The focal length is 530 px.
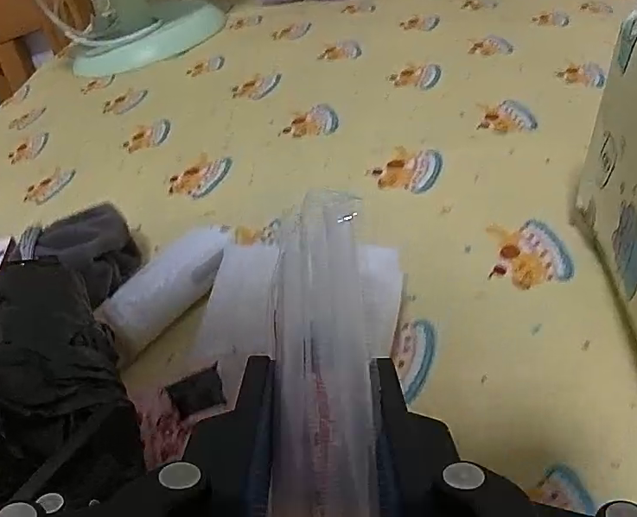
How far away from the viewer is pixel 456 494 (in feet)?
0.24

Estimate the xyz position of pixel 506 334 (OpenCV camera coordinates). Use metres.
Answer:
(0.069, 0.028, 0.186)

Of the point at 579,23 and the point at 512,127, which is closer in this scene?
the point at 512,127

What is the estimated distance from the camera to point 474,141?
0.924 ft

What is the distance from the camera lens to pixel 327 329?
11.0 centimetres

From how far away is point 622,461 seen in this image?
0.14 metres

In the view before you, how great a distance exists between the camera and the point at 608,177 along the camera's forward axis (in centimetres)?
17.7

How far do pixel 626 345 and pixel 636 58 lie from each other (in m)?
0.10

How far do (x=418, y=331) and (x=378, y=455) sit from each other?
0.356 feet

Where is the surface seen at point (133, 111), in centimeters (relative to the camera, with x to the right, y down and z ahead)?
(-14.6, -11.5, 39.2)

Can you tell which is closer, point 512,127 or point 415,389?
point 415,389

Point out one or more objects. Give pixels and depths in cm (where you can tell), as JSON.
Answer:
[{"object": "white roll", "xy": [171, 291], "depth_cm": 21.2}, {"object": "clear bag", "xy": [327, 338]}]

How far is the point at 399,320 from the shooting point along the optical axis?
0.658 ft

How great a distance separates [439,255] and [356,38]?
10.75 inches

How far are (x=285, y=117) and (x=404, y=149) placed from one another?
0.291 feet

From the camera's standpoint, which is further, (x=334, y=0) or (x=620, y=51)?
(x=334, y=0)

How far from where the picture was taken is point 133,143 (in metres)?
0.35

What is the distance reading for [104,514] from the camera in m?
0.07
